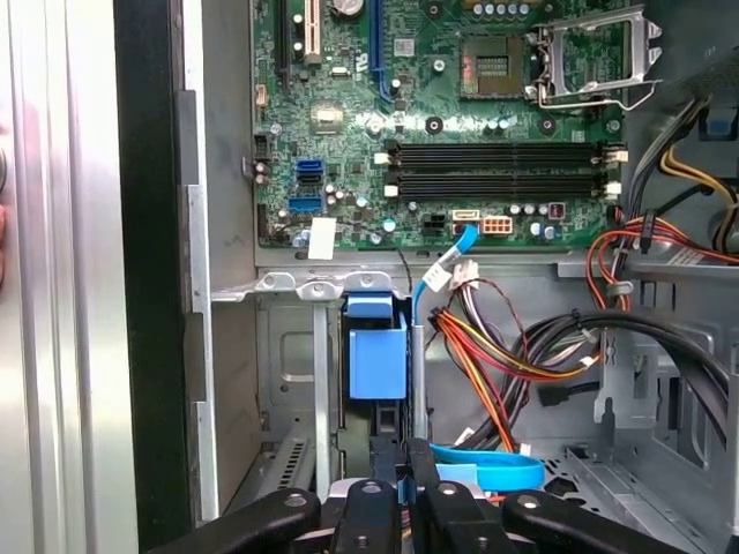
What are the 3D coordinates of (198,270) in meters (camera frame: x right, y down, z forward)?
(-0.061, -0.004, 0.161)

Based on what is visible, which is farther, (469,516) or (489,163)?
(489,163)

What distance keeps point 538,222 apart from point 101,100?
0.320 meters

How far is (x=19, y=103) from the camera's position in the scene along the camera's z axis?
12.75 inches

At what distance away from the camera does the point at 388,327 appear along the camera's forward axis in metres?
0.173

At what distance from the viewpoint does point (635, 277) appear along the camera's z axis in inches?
11.19

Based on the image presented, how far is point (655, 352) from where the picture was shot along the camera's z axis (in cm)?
26.9

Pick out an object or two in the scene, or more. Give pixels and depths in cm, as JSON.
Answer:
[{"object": "disk", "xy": [377, 359], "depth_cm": 17.1}, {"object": "motherboard", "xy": [462, 114], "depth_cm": 30.3}]

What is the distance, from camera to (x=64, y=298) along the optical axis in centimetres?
33.3

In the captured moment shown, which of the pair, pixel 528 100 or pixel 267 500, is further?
pixel 528 100

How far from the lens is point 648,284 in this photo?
278 millimetres

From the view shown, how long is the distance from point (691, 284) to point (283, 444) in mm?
265

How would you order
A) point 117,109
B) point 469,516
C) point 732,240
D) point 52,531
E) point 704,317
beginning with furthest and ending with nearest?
1. point 52,531
2. point 732,240
3. point 704,317
4. point 117,109
5. point 469,516

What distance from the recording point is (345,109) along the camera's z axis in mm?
304

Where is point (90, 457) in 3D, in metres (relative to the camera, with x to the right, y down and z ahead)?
(-0.211, 0.132, 0.341)

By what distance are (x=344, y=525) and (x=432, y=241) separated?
234 mm

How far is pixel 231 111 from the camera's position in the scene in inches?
10.59

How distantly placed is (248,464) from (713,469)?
253 mm
